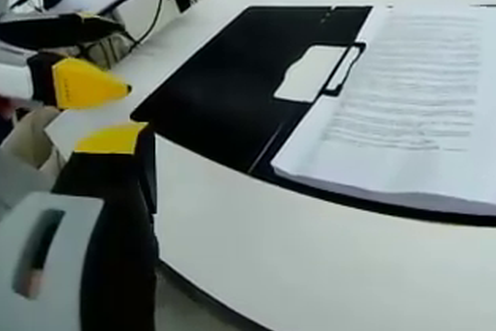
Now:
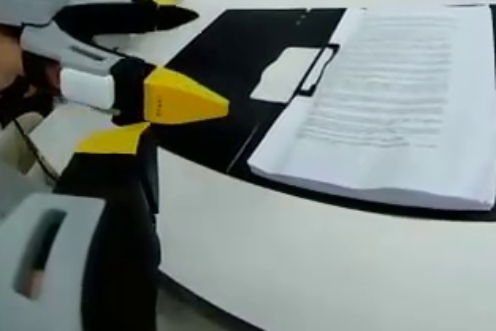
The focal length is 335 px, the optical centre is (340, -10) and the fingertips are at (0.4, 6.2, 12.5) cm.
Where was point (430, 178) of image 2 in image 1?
[459, 182]
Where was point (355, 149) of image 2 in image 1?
[382, 151]
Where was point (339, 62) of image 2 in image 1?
[366, 62]
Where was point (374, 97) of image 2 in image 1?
[402, 98]
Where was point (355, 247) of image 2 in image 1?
[379, 252]
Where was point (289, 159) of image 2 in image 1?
[313, 160]
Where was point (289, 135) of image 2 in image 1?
[314, 136]
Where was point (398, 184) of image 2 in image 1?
[426, 188]
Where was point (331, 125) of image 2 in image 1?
[358, 127]
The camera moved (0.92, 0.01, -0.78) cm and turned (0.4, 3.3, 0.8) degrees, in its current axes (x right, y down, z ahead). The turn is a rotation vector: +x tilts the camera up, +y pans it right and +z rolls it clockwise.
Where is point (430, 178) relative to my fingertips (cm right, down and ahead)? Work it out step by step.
Same point in image 1: (459, 182)
Lens distortion: too large to triangulate
Estimated depth ≈ 22.3 cm
Right of the camera ≈ 6.9 cm
Down from the camera ≈ 14.5 cm
Offset = (right, down, depth) - fingertips = (6.9, 14.5, 22.3) - (0.4, 6.2, 12.5) = (6.5, 8.3, 9.8) cm
Would closing now pinch that exact spot? no
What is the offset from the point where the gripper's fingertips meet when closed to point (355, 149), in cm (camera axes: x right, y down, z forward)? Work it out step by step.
Same point in image 1: (382, 151)
Lens distortion: too large to triangulate
Estimated depth ≈ 26.9 cm
Right of the camera ≈ 1.3 cm
Down from the camera ≈ 13.9 cm
Offset = (right, down, depth) - fingertips = (1.3, 13.9, 26.9) - (0.4, 6.2, 12.5) = (0.9, 7.7, 14.4) cm
Would closing now pinch that exact spot? no
